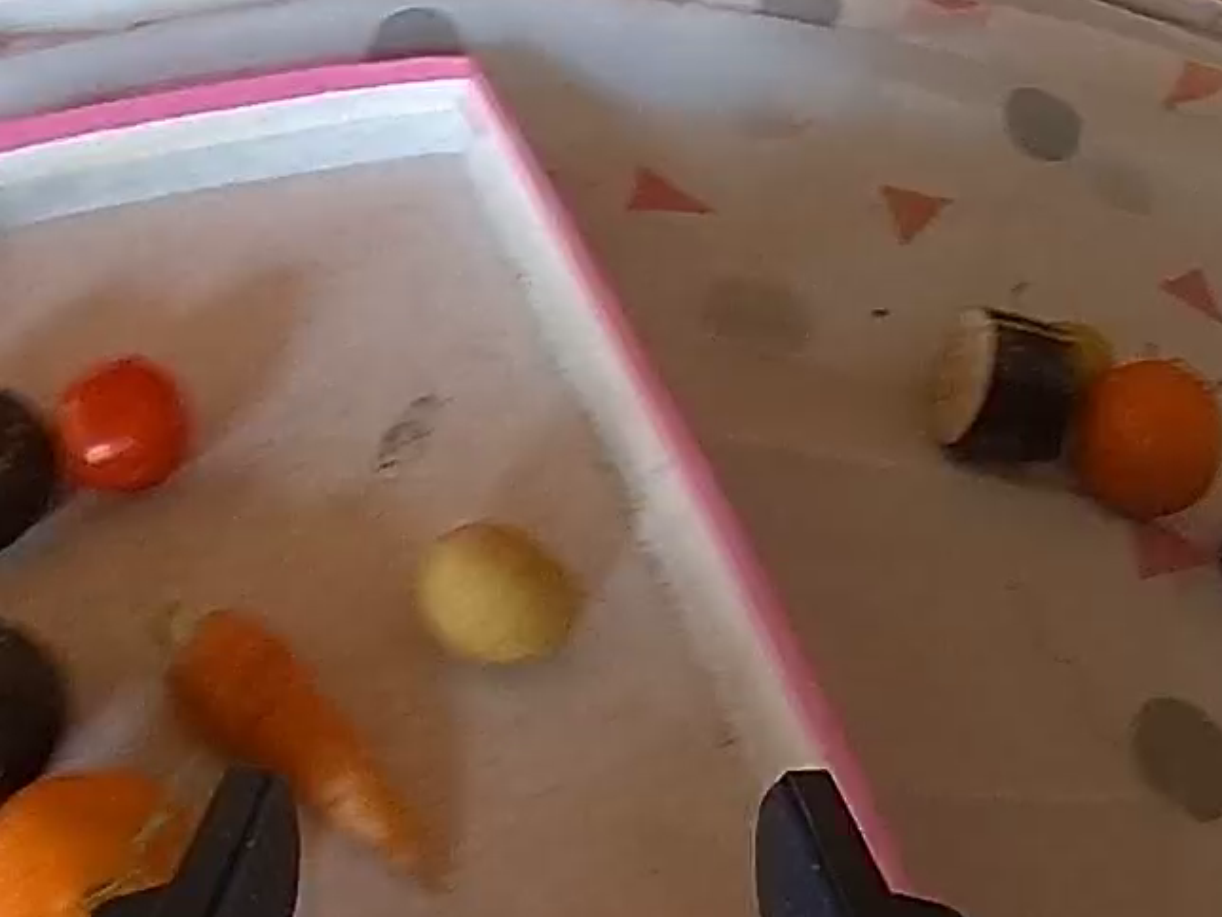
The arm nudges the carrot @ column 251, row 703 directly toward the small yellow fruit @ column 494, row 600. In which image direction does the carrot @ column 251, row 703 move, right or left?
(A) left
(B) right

(B)

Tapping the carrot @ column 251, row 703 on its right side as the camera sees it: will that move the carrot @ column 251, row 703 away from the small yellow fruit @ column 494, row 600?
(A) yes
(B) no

(A)

